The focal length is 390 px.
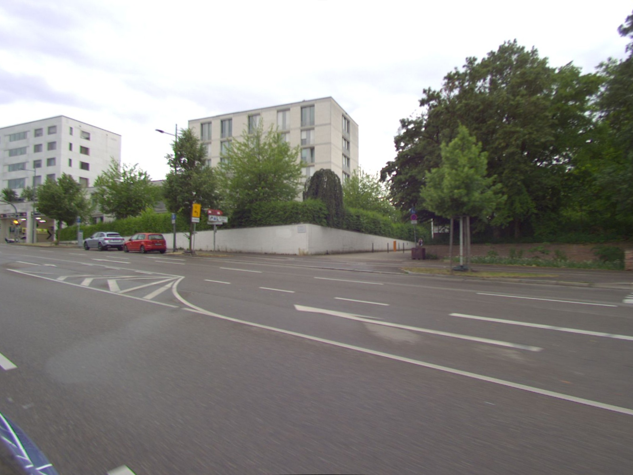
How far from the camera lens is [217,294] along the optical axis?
10.7m

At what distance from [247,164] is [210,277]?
794 inches

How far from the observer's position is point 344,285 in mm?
12886

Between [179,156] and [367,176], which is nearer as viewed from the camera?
[179,156]

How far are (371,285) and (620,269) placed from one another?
12.7 meters

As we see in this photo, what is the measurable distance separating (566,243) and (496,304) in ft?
55.1

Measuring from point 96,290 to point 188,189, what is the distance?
19730 mm

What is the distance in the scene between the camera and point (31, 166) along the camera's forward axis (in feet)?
249

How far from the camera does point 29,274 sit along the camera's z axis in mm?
16471

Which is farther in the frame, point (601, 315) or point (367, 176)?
point (367, 176)

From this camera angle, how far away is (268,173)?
31776 mm

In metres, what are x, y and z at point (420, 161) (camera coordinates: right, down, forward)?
(7.69, -5.46, 28.94)

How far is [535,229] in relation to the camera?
24179 millimetres

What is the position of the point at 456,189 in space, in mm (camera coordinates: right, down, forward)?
(5297, -1739, 14763)

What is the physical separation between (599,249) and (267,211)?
22.0 meters

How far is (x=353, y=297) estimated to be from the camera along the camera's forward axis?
10187 millimetres

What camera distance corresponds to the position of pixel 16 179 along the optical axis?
7750 cm

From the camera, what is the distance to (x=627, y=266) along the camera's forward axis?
16.9 metres

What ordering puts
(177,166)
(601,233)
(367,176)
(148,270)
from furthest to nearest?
(367,176) > (177,166) > (601,233) > (148,270)

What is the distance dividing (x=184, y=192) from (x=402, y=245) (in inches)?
1306

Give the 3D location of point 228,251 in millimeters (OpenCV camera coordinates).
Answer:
(-7673, 1148, 34418)

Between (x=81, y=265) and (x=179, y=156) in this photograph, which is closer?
(x=81, y=265)

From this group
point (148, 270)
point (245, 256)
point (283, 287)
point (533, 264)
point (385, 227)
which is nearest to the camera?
point (283, 287)
